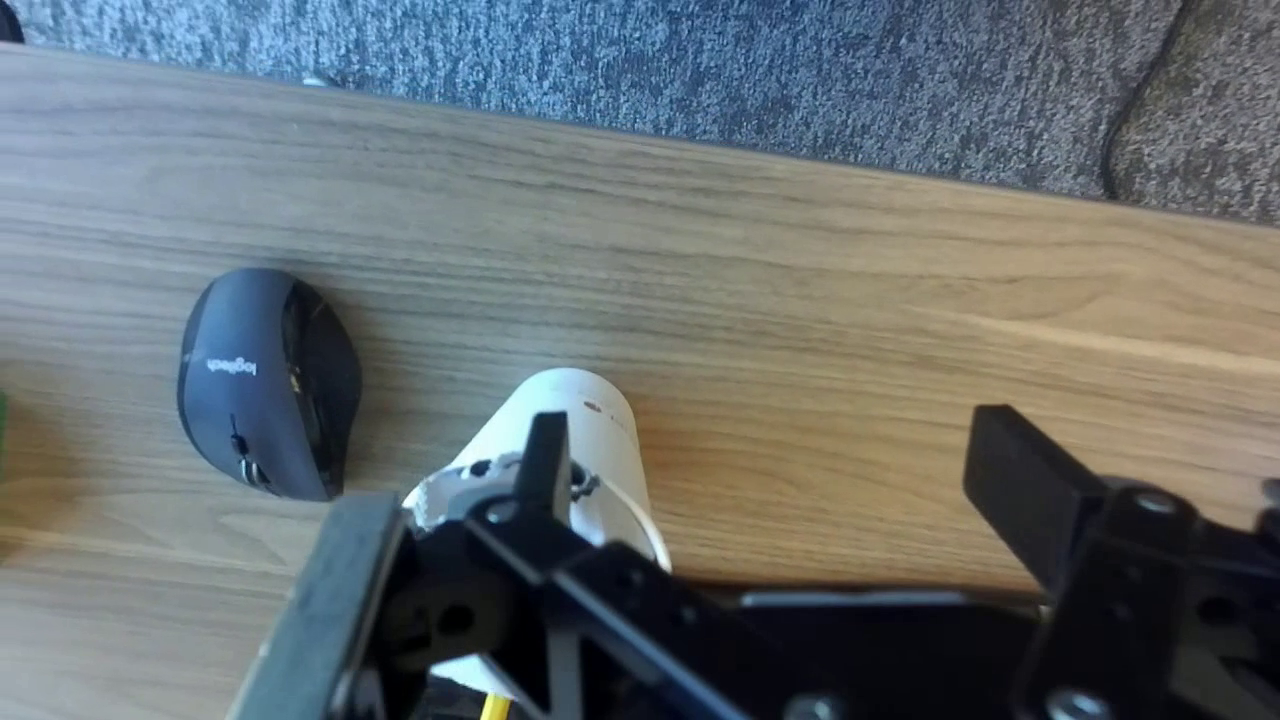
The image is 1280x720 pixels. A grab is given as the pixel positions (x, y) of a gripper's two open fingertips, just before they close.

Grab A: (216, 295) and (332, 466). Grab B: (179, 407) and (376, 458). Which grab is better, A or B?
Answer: B

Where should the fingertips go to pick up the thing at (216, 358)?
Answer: [[176, 372], [380, 403]]

